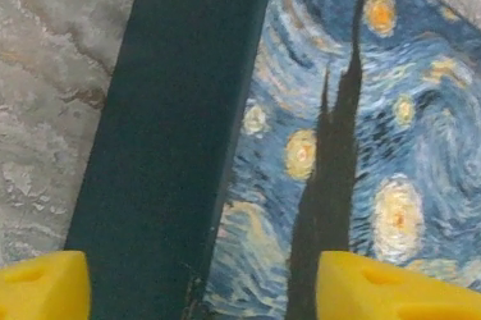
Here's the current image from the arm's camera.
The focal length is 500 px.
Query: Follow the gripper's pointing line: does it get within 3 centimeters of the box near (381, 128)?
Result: no
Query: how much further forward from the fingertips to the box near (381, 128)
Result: 4.6 centimeters
